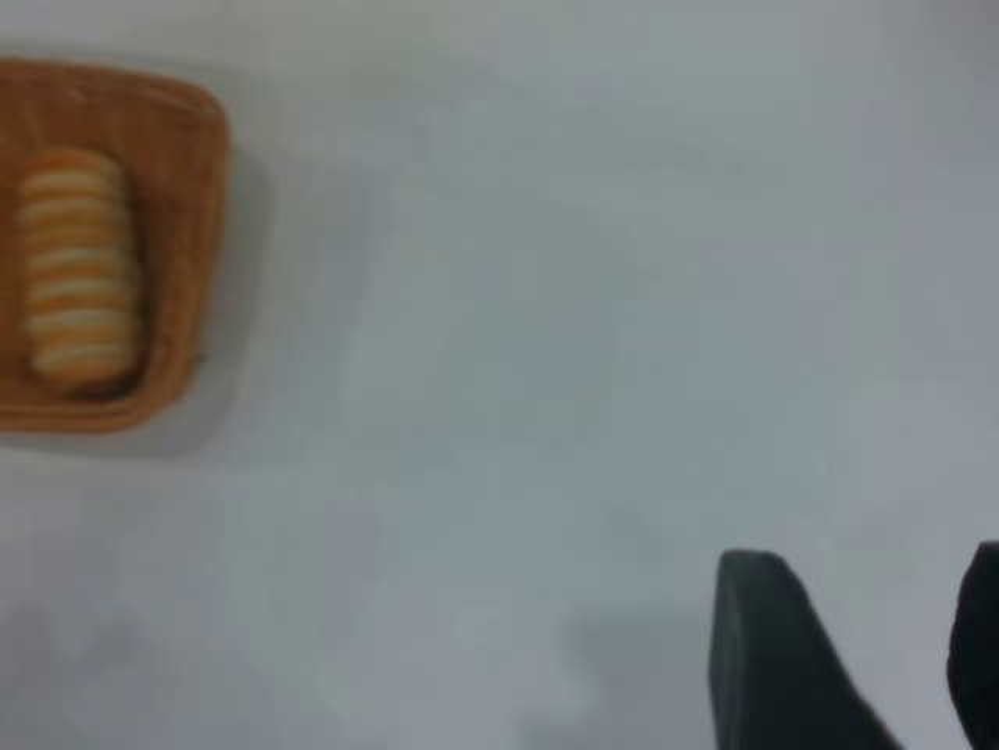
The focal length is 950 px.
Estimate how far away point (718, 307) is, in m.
0.59
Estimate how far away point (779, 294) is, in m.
0.59
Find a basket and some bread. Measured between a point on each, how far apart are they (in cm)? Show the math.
Basket: at (153, 124), depth ≈ 56.3 cm
Bread: at (74, 217), depth ≈ 54.8 cm
Difference in the image plane ≈ 7.0 cm
Depth difference = 56.3 - 54.8 = 1.5 cm
Total distance = √(difference in the image plane² + depth difference²) = √(7.0² + 1.5²) = 7.2 cm
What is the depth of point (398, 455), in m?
0.57
